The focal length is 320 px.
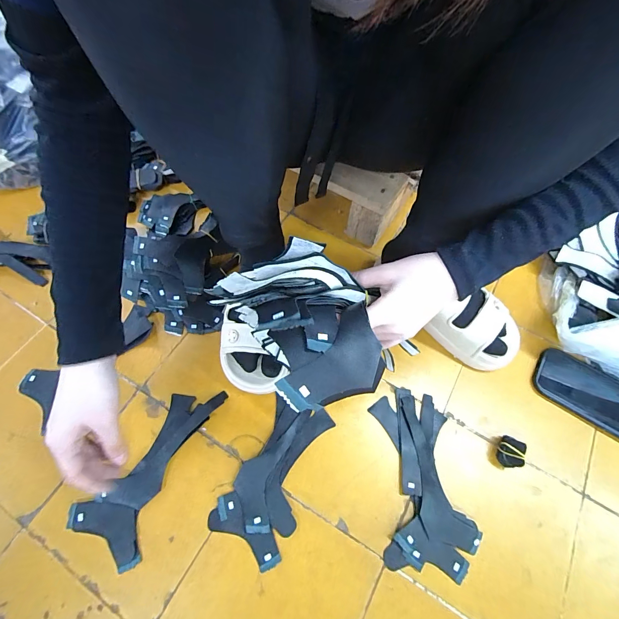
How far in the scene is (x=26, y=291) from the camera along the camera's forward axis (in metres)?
0.538

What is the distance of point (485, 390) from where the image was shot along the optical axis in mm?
494

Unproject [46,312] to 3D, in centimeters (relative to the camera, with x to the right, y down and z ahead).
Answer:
(-43.1, 0.5, 52.9)

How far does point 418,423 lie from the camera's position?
46.3cm

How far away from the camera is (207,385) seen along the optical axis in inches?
18.93

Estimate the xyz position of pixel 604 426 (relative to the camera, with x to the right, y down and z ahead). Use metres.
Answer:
(0.425, 0.169, 0.466)

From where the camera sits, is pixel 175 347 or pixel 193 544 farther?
pixel 175 347

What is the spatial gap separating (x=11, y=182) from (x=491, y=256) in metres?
0.802

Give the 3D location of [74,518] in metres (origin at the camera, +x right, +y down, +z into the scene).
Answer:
(-0.291, 0.259, 0.401)

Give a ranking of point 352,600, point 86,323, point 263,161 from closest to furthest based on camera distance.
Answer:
point 263,161
point 86,323
point 352,600

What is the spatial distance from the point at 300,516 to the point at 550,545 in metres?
0.315

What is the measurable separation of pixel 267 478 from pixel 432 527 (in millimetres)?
215

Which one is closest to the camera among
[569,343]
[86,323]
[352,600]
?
[86,323]

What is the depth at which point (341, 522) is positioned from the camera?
41.2 cm

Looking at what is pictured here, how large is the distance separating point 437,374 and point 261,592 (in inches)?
14.40

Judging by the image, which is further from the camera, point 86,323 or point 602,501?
point 602,501

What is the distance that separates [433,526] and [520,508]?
0.122 meters

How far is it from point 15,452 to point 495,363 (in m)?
0.687

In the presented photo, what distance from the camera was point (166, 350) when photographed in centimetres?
50.7

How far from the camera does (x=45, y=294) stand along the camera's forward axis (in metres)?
0.548

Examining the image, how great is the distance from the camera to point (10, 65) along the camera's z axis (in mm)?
528

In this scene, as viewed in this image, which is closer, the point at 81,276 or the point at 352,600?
the point at 81,276

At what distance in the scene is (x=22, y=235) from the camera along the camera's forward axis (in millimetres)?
583
